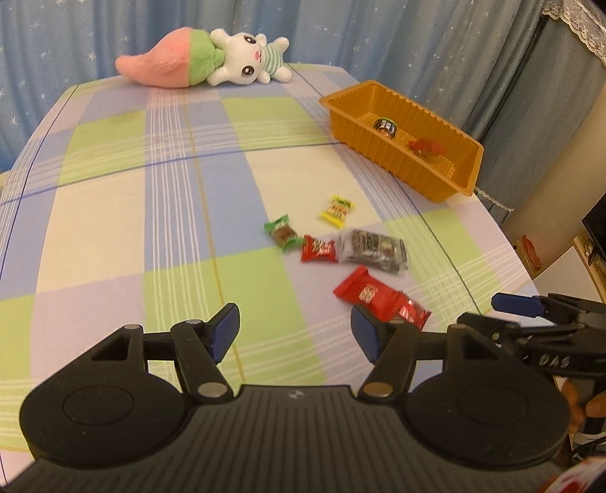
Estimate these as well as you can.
Question: quick q: the checked tablecloth near 151,212 farther from cam than the orange tray near 466,143? Write 1 for yes and 0 for no.
Answer: 0

Question: quick q: the yellow candy near 336,208 farther from cam than the point at 367,472? Write 1 for yes and 0 for no.
Answer: 1

Question: quick q: the point at 95,326 farther from cam than the point at 69,167? Write 1 for yes and 0 for no.
Answer: 0

Question: quick q: the point at 183,71 farther from cam than the point at 485,299? Write 1 for yes and 0 for no.
Answer: 1

Question: quick q: the point at 486,116 farther from cam than the point at 208,78? Write 1 for yes and 0 for no.
Answer: 1

Question: need distance the yellow candy near 336,208 to the point at 69,167
[cm]
Answer: 41.1

Question: How far is the checked tablecloth near 151,212 from the point at 208,78 in cm?
Answer: 35.1

